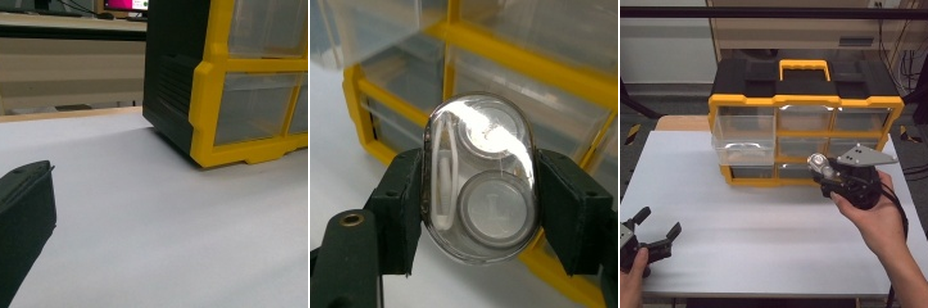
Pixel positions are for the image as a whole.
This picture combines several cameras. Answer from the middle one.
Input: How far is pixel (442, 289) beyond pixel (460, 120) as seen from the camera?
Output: roughly 0.179m
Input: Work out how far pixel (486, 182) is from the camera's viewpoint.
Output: roughly 0.084m
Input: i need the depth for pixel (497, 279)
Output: roughly 0.283m
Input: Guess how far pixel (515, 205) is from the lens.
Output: roughly 0.084m
